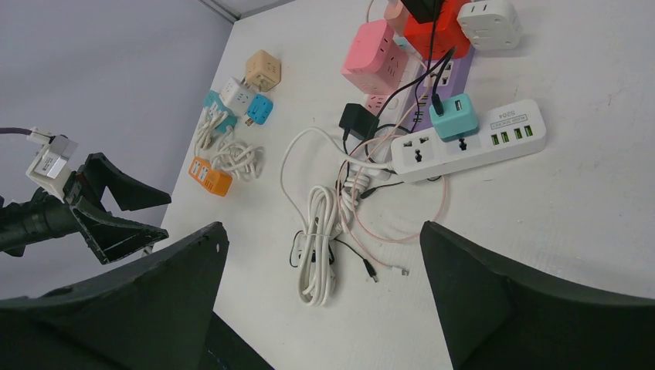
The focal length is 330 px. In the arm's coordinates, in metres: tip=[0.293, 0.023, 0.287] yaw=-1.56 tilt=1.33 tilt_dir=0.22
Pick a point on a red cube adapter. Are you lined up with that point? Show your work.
Red cube adapter: pixel (449, 35)
Spot straight below the gripper: (498, 277)
Gap right in the image ≈ 0.014 m, ignoring height (the point only appears left of the landing spot because of the viewpoint)
Gap up in the image ≈ 0.256 m
Image right, in the arm's axes = (cos(yaw), sin(yaw)) = (cos(-1.56), sin(-1.56)) = (0.011, -1.000)
Image up, in the arm's axes = (-sin(yaw), cos(yaw)) = (1.000, 0.011)
Move = gap right * image right + gap up * image up = 0.014 * (0.011, -1.000) + 0.256 * (1.000, 0.011) = (0.256, -0.011) m
New position = tip + move = (0.293, 0.023) + (0.256, -0.011) = (0.549, 0.012) m
Length of the move = sqrt(0.256^2 + (-0.011)^2) = 0.256 m
Lined up (within 0.02 m)? 0.256 >= 0.02, so no
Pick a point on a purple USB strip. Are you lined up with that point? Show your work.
Purple USB strip: pixel (458, 80)
Spot straight below the gripper: (498, 277)
Gap right in the image ≈ 0.001 m
Gap up in the image ≈ 0.235 m
Image right, in the arm's axes = (cos(yaw), sin(yaw)) = (cos(-1.56), sin(-1.56)) = (0.011, -1.000)
Image up, in the arm's axes = (-sin(yaw), cos(yaw)) = (1.000, 0.011)
Move = gap right * image right + gap up * image up = 0.001 * (0.011, -1.000) + 0.235 * (1.000, 0.011) = (0.235, 0.002) m
New position = tip + move = (0.293, 0.023) + (0.235, 0.002) = (0.528, 0.025) m
Length of the move = sqrt(0.235^2 + 0.002^2) = 0.235 m
Lined up (within 0.02 m)? 0.235 >= 0.02, so no
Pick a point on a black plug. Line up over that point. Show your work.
Black plug: pixel (358, 122)
Spot straight below the gripper: (498, 277)
Gap right in the image ≈ -0.119 m
Gap up in the image ≈ 0.198 m
Image right, in the arm's axes = (cos(yaw), sin(yaw)) = (cos(-1.56), sin(-1.56)) = (0.011, -1.000)
Image up, in the arm's axes = (-sin(yaw), cos(yaw)) = (1.000, 0.011)
Move = gap right * image right + gap up * image up = -0.119 * (0.011, -1.000) + 0.198 * (1.000, 0.011) = (0.197, 0.121) m
New position = tip + move = (0.293, 0.023) + (0.197, 0.121) = (0.490, 0.144) m
Length of the move = sqrt(0.197^2 + 0.121^2) = 0.231 m
Already lined up (within 0.02 m)? 0.231 >= 0.02, so no
